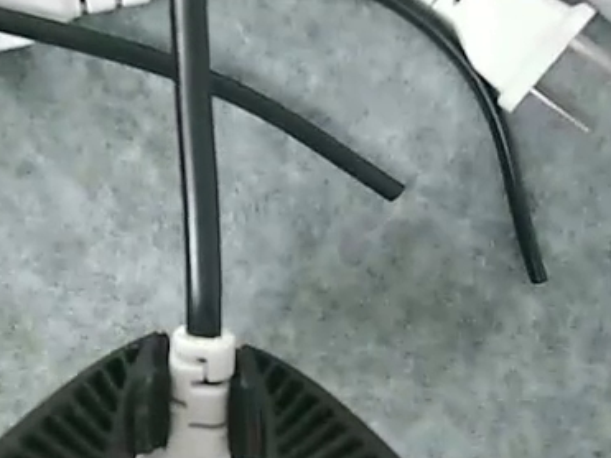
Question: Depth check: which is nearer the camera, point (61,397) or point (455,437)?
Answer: point (61,397)

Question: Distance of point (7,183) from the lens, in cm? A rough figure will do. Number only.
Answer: 16

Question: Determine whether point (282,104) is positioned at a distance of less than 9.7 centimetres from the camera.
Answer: no

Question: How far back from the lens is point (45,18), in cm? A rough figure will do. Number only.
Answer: 14

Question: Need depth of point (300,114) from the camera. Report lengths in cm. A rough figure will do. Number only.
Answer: 17

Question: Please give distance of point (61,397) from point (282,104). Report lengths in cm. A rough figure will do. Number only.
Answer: 9

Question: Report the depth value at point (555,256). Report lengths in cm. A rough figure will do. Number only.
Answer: 18

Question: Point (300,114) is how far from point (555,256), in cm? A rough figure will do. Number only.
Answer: 7

